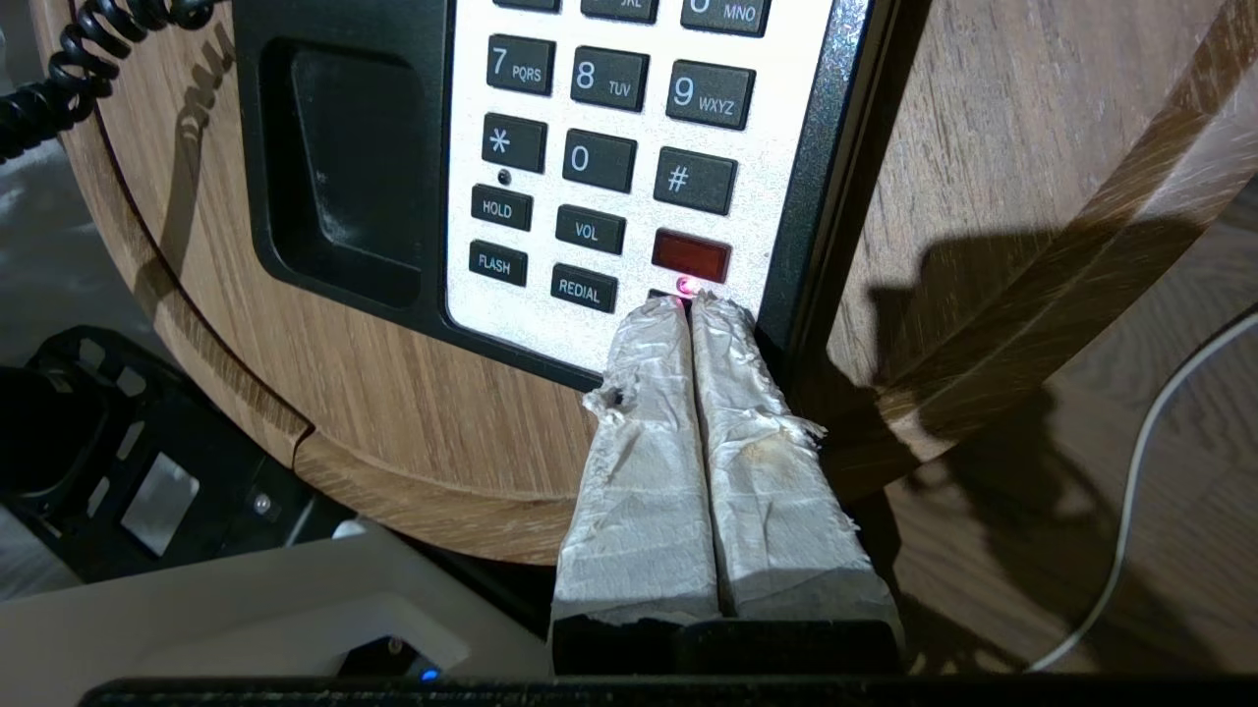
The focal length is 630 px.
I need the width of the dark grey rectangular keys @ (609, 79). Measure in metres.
approximately 0.010 metres

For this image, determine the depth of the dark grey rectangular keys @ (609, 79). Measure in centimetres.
approximately 11.9 centimetres

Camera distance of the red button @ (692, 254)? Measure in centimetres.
approximately 12.3 centimetres

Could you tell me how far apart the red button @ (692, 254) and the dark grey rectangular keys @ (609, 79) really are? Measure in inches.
approximately 1.4 inches

